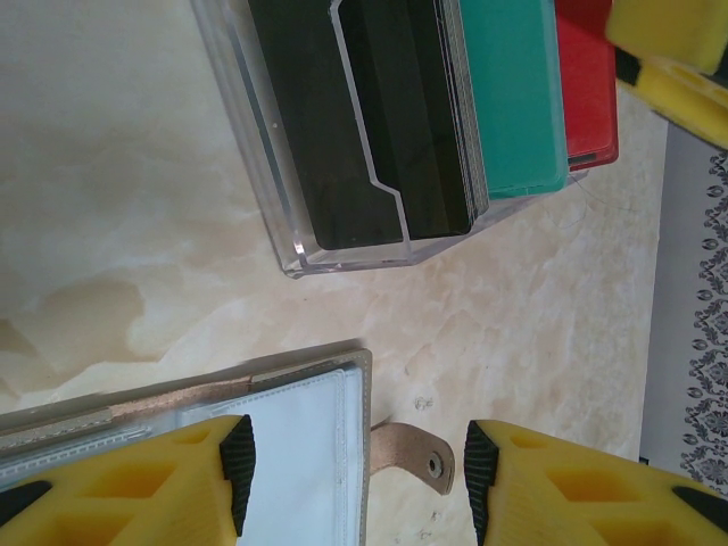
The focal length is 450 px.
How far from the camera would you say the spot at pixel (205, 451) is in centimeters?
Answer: Approximately 7 centimetres.
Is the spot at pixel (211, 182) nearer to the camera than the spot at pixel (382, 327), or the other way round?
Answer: Closer: the spot at pixel (211, 182)
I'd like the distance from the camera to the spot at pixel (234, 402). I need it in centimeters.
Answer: Estimated at 14 centimetres.
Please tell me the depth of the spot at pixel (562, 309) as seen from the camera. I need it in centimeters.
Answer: About 34 centimetres.
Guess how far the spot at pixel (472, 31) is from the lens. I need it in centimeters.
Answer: The depth is 14 centimetres.
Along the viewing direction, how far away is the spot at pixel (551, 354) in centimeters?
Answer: Roughly 33 centimetres.
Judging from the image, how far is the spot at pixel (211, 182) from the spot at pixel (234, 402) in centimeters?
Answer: About 7 centimetres.
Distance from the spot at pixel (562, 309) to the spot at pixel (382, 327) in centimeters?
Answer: The distance is about 20 centimetres.
